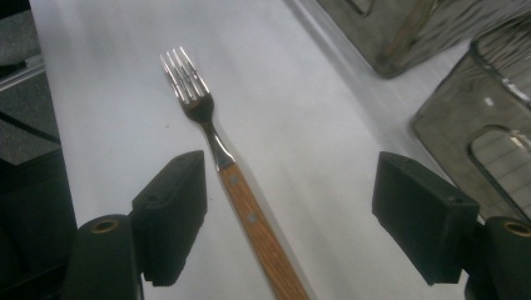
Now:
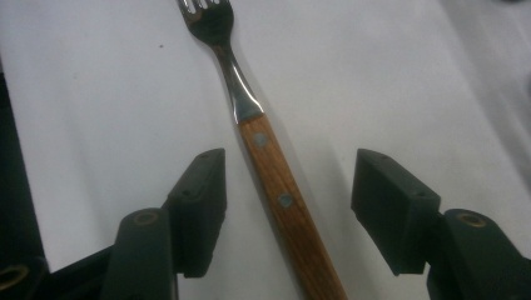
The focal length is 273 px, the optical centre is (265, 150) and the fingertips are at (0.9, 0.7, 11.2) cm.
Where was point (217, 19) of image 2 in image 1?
[203, 106]
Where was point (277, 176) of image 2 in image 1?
[246, 202]
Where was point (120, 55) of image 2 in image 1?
[140, 134]
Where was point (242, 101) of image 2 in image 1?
[221, 156]
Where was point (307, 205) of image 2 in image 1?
[268, 220]
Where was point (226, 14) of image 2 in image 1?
[209, 102]
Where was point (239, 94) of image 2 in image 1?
[219, 152]
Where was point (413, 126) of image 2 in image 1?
[337, 161]
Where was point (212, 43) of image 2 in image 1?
[200, 121]
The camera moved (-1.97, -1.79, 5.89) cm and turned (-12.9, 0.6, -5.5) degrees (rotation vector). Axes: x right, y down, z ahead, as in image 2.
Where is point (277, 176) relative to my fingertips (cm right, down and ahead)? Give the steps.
In image 1: (246, 202)
Lens distortion: small
With the camera's turn undone = (246, 202) rotated by (12.9, -0.6, 5.5) degrees = (242, 138)
Shift in y = 138 - 176 = -38 px
Pixels from centre = 138 - 150 = -12 px
Depth = (focal length × move down - pixels from centre × move ahead) / shift = (273 × (-1.79) - (-12) × 5.89) / (-38) = (-488.67 - (-70.68)) / (-38) = -417.99 / (-38) = 11.0 cm
Right of the camera = (x - centre x) × depth / focal length = (277 - 265) × 11.0 / 273 = 0.5 cm
Down from the camera = (y - centre y) × depth / focal length = (176 - 150) × 11.0 / 273 = 1.0 cm
From the fingertips = (right, down, depth) - fingertips = (0.5, 1.0, 11.0) - (0.9, 0.7, 11.2) = (-0.4, 0.3, -0.2) cm
Would the fingertips close on that exact spot? yes
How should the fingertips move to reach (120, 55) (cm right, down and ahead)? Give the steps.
In image 1: (140, 134)
Lens distortion: small
With the camera's turn undone = (140, 134) rotated by (12.9, -0.6, 5.5) degrees = (136, 57)
Shift in x = 136 - 120 = 16 px
Pixels from centre = 136 - 265 = -129 px
Depth = (focal length × move right - pixels from centre × move ahead) / shift = (273 × (-1.97) - (-129) × 5.89) / 16 = (-537.81 - (-759.81)) / 16 = 222 / 16 = 13.9 cm
Right of the camera = (x - centre x) × depth / focal length = (120 - 265) × 13.9 / 273 = -7.4 cm
Down from the camera = (y - centre y) × depth / focal length = (55 - 150) × 13.9 / 273 = -4.8 cm
From the fingertips = (right, down, depth) - fingertips = (-7.4, -4.8, 13.9) - (0.9, 0.7, 11.2) = (-8.3, -5.5, 2.7) cm
Would the fingertips close on that exact spot? no
